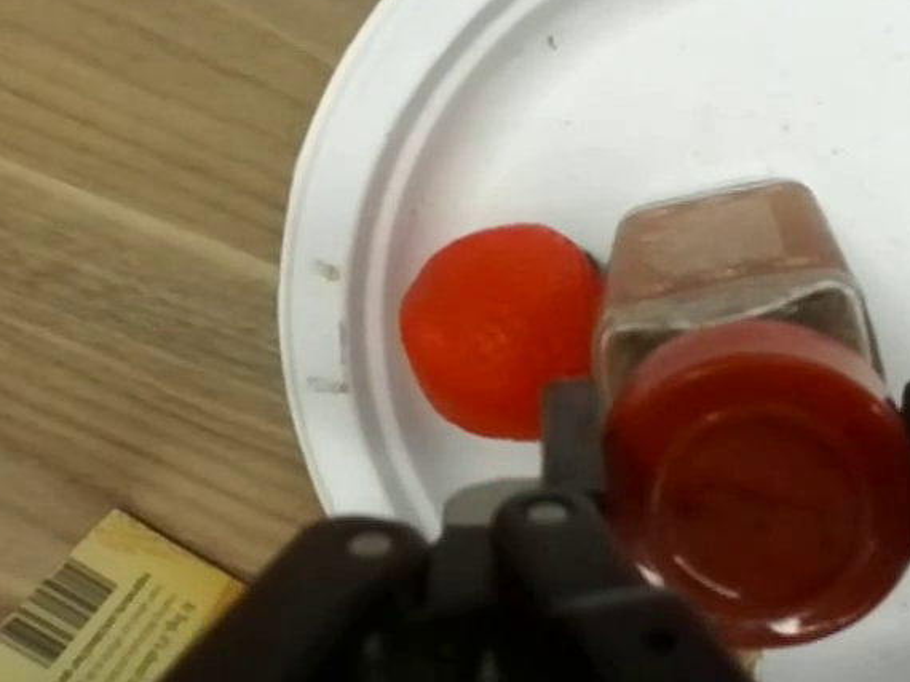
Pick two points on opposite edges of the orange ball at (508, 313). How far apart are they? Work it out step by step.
Real size ≈ 4.3 cm
Edge pixels: (434, 409), (567, 240)
Size in the image = √((567 - 434)² + (409 - 240)²) = 215 px
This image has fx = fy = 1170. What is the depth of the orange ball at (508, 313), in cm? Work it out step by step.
Depth = focal length × real size / size in the image = 1170 × 4.3 / 215 = 23.4 cm
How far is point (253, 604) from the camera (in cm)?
10.9
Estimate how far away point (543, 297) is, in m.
0.225
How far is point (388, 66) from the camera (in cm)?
23.3
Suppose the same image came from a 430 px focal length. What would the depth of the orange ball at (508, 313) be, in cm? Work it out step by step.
Depth = focal length × real size / size in the image = 430 × 4.3 / 215 = 8.6 cm
